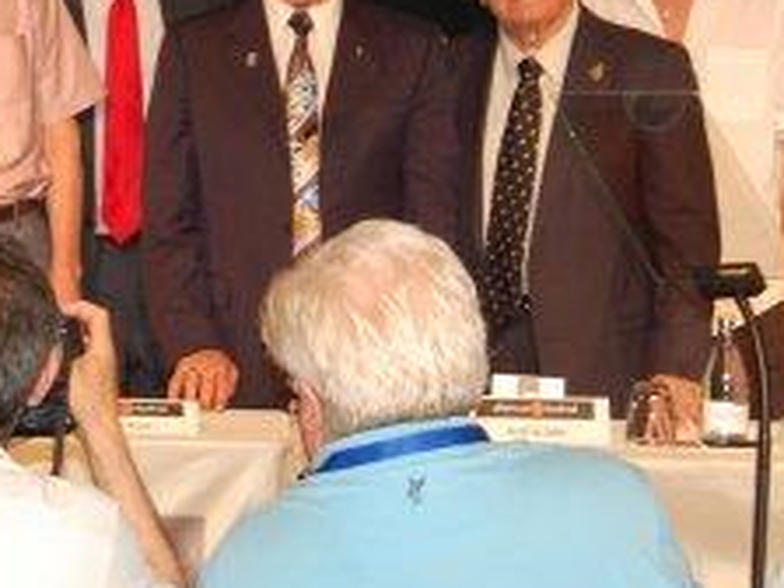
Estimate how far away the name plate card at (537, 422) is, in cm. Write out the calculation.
Edges: (476, 413), (613, 423)
Real size ≈ 19.6 cm
Size in pixels = √((613 - 476)² + (423 - 413)²) = 137 px
Focal length ≈ 2640 px
Distance from the camera = focal length · real size / size in pixels = 2640 · 19.6 / 137 = 377.7 cm
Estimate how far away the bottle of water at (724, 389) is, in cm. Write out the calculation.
Edges: (733, 319), (727, 445)
Real size ≈ 18.3 cm
Size in pixels = √((733 - 727)² + (445 - 319)²) = 126 px
Distance from the camera = focal length · real size / size in pixels = 2640 · 18.3 / 126 = 383.4 cm
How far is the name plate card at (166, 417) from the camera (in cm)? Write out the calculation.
Edges: (121, 417), (202, 418)
Real size ≈ 11.9 cm
Size in pixels = √((202 - 121)² + (418 - 417)²) = 81 px
Distance from the camera = focal length · real size / size in pixels = 2640 · 11.9 / 81 = 387.9 cm
